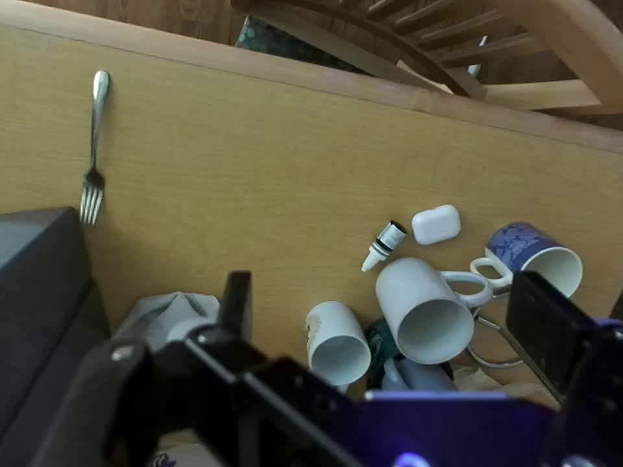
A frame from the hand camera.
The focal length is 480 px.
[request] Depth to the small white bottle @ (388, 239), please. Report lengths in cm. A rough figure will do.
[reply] 58
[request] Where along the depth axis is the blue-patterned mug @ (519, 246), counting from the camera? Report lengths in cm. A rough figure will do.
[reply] 57
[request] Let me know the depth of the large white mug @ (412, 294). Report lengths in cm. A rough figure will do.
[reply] 53
